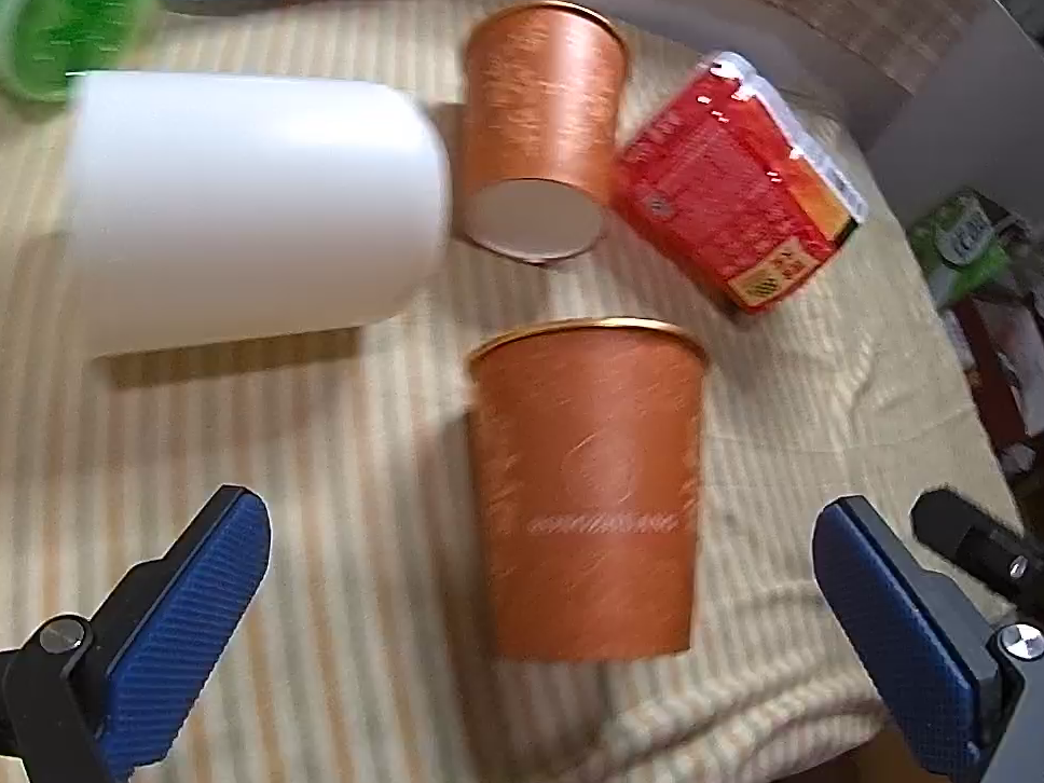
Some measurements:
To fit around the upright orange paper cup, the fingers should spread 2.4 inches.
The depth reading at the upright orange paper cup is 6.2 inches.
